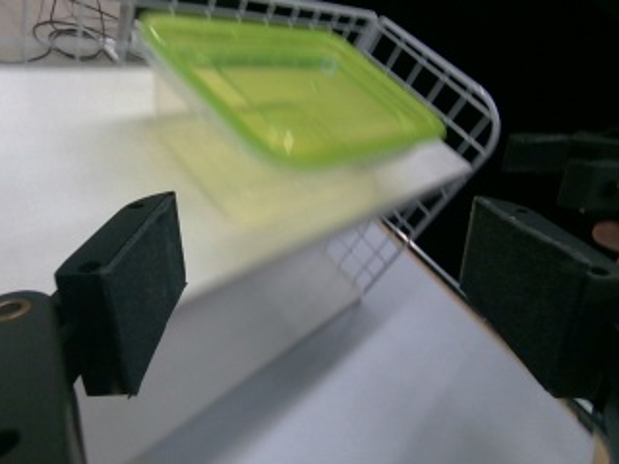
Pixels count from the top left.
From the lens, the spot at pixel (279, 385) is about 37 cm away.
As far as I can tell, the spot at pixel (517, 159) is 27 cm from the camera.
Looking at the spot at pixel (192, 435) and the spot at pixel (312, 289), the one further back is the spot at pixel (312, 289).
From the viewpoint of this photo, the spot at pixel (289, 387) is 37 cm away.
The estimated distance from the spot at pixel (517, 159) to the spot at pixel (279, 385) is 26 cm.
Of the spot at pixel (592, 279) and the spot at pixel (356, 418), the one sitting further away is the spot at pixel (356, 418).
